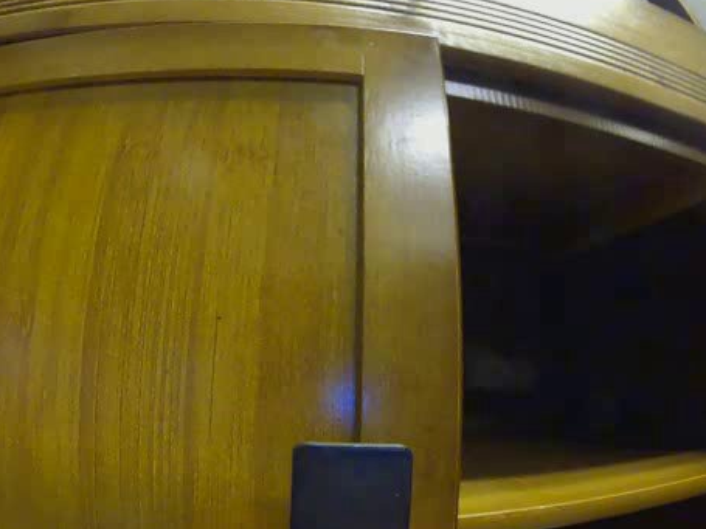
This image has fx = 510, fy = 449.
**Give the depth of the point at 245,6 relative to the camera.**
20.0 cm

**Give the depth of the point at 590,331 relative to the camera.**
47.6 cm

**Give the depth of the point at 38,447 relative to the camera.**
13.5 cm

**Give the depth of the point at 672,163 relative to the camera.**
25.9 cm

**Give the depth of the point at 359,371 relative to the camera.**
16.2 cm

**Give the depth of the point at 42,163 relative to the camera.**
16.2 cm

